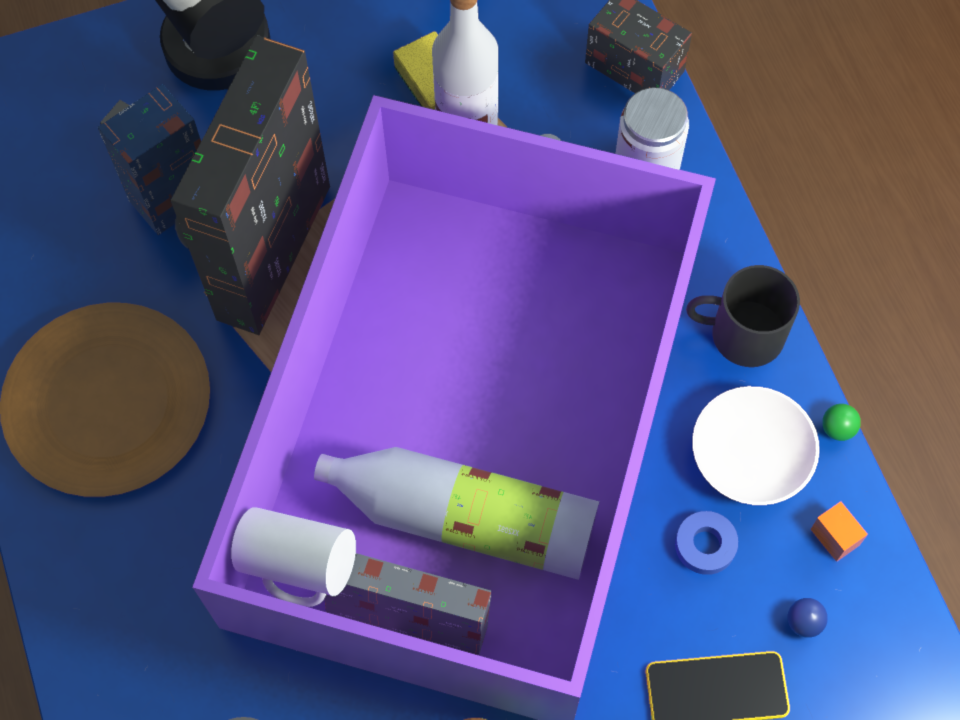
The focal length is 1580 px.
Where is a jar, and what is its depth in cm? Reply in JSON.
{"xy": [654, 128], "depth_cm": 185.3}
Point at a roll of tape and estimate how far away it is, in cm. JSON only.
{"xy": [713, 527], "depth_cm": 175.8}
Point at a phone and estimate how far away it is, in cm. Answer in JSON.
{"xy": [718, 688], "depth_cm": 169.8}
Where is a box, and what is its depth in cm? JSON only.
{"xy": [152, 153], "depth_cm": 178.8}
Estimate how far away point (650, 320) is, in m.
1.876
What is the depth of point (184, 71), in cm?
198.5
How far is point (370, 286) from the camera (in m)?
1.896
